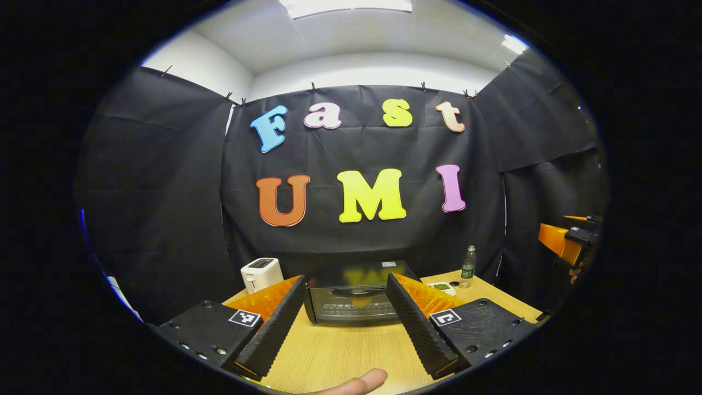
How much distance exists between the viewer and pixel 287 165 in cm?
93.7

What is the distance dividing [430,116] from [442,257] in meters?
0.988

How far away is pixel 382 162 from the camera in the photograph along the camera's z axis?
0.929m

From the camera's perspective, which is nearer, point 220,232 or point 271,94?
point 220,232

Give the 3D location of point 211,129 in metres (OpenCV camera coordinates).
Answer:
(-0.860, -0.510, 0.754)

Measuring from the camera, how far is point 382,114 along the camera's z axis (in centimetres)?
96.5

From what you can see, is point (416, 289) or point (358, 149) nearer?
point (416, 289)

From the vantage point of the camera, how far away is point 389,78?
1029 millimetres

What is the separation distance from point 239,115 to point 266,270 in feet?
3.812

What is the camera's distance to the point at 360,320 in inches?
16.97

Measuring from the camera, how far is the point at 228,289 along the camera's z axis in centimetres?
73.8

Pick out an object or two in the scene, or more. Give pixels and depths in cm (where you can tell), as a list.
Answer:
- white toaster (261, 273): 57.6 cm
- food tray (441, 286): 59.2 cm
- wooden table (340, 351)
- black electric oven (351, 299): 42.8 cm

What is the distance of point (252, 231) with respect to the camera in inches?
34.30

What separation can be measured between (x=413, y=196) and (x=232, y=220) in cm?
104.3

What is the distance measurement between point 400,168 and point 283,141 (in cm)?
70.7

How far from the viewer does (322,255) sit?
834 mm

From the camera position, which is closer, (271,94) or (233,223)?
(233,223)

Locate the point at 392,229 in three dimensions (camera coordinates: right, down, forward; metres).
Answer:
(0.224, 0.164, 0.856)
